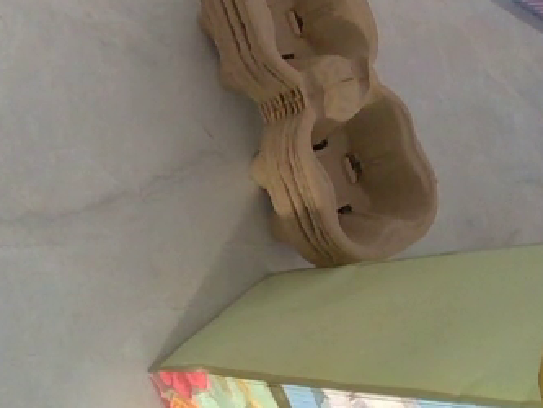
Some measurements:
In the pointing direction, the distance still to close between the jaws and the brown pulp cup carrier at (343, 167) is 30.8 cm.
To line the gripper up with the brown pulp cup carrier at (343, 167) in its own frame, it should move 8.7 cm to the right and 15.2 cm down.
